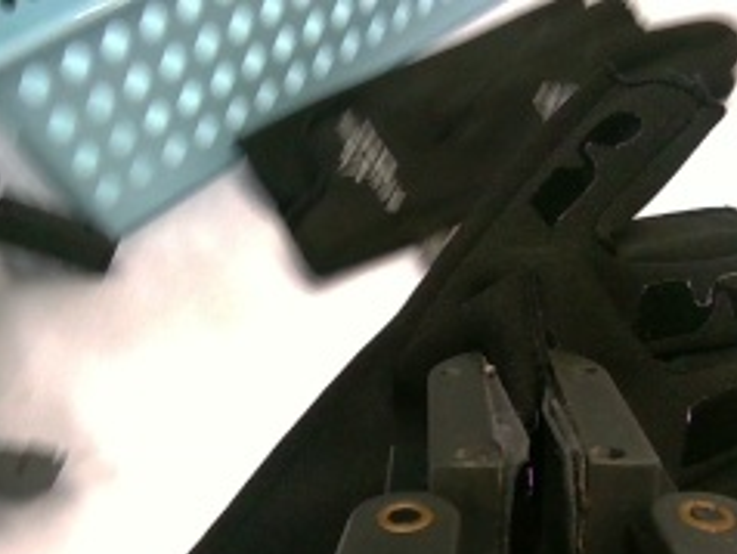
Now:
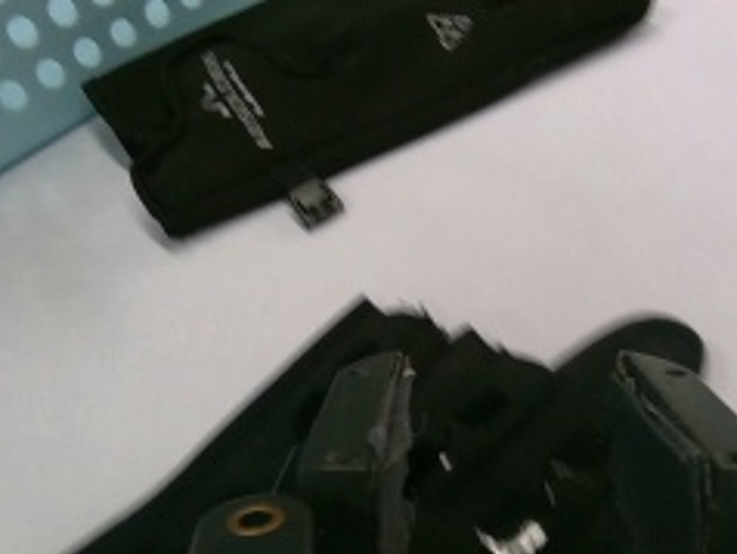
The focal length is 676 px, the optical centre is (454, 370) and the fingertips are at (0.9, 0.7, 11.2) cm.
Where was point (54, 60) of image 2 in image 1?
[209, 122]
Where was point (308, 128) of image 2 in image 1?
[437, 182]
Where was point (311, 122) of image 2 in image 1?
[440, 177]
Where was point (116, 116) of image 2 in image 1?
[268, 170]
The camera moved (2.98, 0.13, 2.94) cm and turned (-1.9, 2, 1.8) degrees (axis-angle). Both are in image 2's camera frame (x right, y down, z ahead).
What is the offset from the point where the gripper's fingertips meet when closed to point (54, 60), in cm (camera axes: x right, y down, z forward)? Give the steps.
Same point in image 1: (209, 122)
Lens distortion: small
Without the rotation = (209, 122) rotated by (1.9, -2, -1.8) degrees = (170, 101)
Parallax in x = 170 - 54 = 116 px
Pixels from centre = 170 - 454 = -284 px
Depth = (focal length * move right - pixels from centre * move ahead) / parallax = (676 * 2.98 - (-284) * 2.94) / 116 = (2014.48 - (-834.96)) / 116 = 2849.44 / 116 = 24.6 cm
Right of the camera ≈ -14.8 cm
Down from the camera ≈ -11.4 cm
From the fingertips = (right, down, depth) - fingertips = (-14.8, -11.4, 24.6) - (0.9, 0.7, 11.2) = (-15.7, -12.1, 13.4) cm
Between the fingers? no
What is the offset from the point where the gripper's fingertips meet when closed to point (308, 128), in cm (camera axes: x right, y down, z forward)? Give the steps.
Same point in image 1: (437, 182)
Lens distortion: small
Without the rotation = (437, 182) rotated by (1.9, -2, -1.8) degrees = (407, 158)
Parallax in x = 407 - 308 = 99 px
Pixels from centre = 407 - 454 = -47 px
Depth = (focal length * move right - pixels from centre * move ahead) / parallax = (676 * 2.98 - (-47) * 2.94) / 99 = (2014.48 - (-138.18)) / 99 = 2152.66 / 99 = 21.7 cm
Right of the camera = (x - centre x) * depth / focal length = (308 - 454) * 21.7 / 676 = -4.7 cm
Down from the camera = (y - centre y) * depth / focal length = (128 - 370) * 21.7 / 676 = -7.8 cm
From the fingertips = (right, down, depth) - fingertips = (-4.7, -7.8, 21.7) - (0.9, 0.7, 11.2) = (-5.6, -8.5, 10.5) cm
Between the fingers? no
